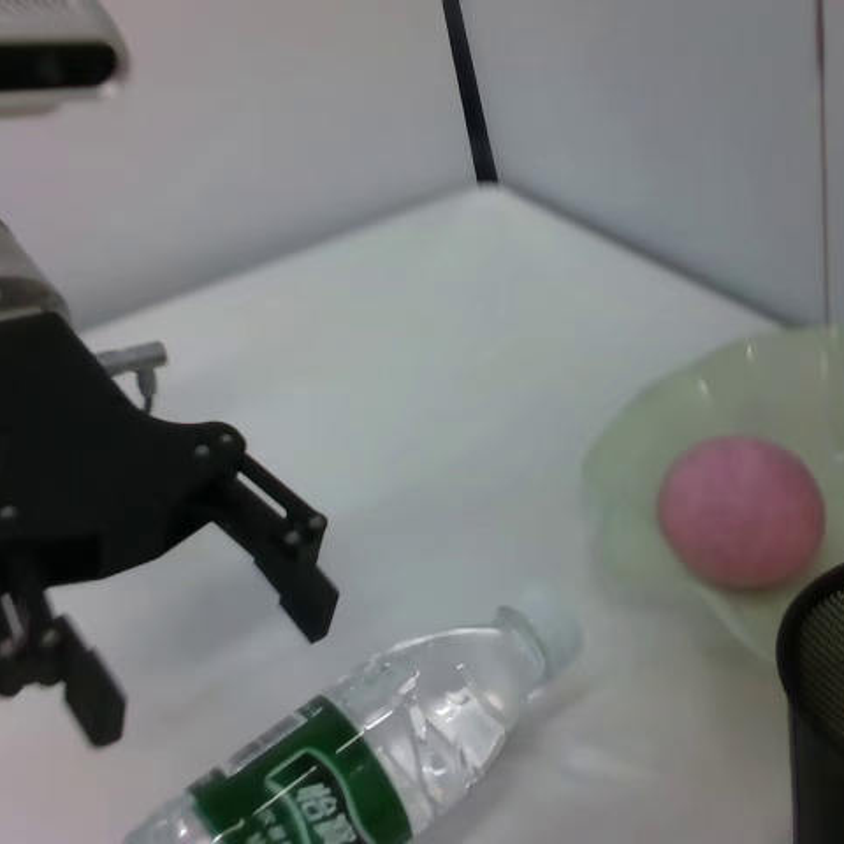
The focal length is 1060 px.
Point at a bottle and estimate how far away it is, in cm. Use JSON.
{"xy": [357, 741], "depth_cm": 35.7}
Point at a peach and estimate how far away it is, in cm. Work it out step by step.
Location: (739, 510)
Edge pixels: (658, 513), (825, 513)
Span in pixels = 825 - 658 = 167 px
Real span: about 6.6 cm
Distance from the camera = focal length * real span / span in pixels = 1060 * 6.6 / 167 = 41.9 cm
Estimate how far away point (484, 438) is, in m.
0.592
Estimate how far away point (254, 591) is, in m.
0.523
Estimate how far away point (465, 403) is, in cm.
62.7
